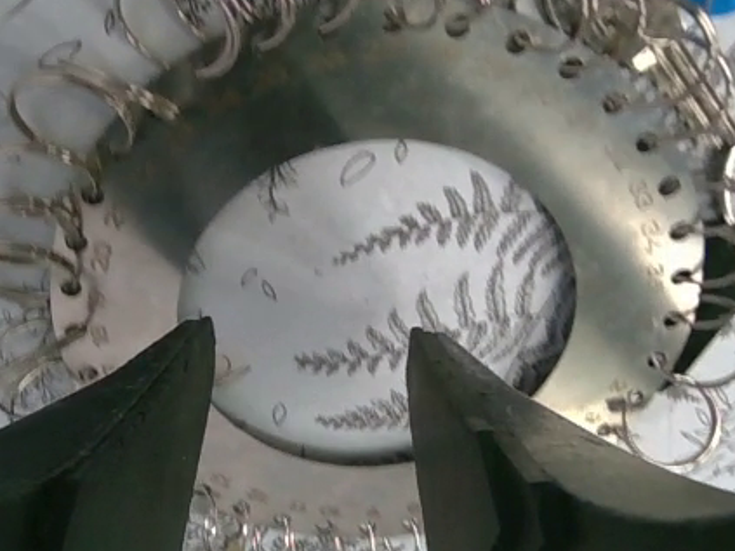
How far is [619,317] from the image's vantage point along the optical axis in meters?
0.176

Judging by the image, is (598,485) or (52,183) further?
(52,183)

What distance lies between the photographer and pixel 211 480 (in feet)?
0.630

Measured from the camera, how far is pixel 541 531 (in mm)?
65

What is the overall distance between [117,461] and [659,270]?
0.127 meters

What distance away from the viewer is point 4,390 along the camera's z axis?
0.557ft

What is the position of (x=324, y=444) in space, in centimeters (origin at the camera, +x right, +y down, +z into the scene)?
(-1.1, 4.3, 19.0)

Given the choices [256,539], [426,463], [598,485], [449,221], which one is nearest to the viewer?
[598,485]

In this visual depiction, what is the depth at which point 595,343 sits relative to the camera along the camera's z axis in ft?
0.587

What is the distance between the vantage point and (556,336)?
0.179 metres

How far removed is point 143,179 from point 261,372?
0.181 ft

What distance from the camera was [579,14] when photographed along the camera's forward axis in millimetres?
137

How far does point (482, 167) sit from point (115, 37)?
7.5 centimetres

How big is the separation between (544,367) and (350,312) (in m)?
0.051

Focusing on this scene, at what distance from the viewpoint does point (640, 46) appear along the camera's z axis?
141mm

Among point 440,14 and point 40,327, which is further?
point 40,327

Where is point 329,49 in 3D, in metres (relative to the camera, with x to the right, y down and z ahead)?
(-0.007, -0.041, 0.134)

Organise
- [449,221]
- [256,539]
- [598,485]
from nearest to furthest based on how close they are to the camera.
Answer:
[598,485]
[449,221]
[256,539]

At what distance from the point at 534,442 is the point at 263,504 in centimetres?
12.7

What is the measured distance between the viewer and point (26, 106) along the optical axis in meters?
0.134

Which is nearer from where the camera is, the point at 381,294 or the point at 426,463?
the point at 426,463

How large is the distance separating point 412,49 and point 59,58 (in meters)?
0.064

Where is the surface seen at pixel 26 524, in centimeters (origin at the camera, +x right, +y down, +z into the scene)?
(-2.8, 2.0, 5.9)
